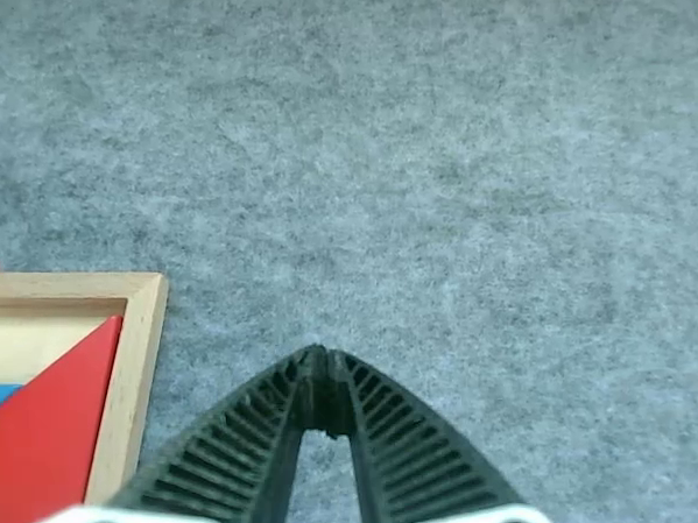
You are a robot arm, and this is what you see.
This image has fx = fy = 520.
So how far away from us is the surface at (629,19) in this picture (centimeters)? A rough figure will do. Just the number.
23
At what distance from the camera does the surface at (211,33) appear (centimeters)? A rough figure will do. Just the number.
24
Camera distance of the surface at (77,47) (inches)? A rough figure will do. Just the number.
9
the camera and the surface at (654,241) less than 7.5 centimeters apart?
No.
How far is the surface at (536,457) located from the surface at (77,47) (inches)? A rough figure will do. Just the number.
10
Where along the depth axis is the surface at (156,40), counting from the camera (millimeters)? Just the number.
236
